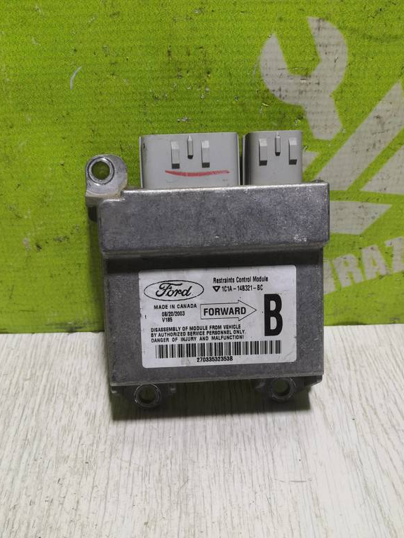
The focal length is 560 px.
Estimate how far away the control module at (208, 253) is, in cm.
27.2
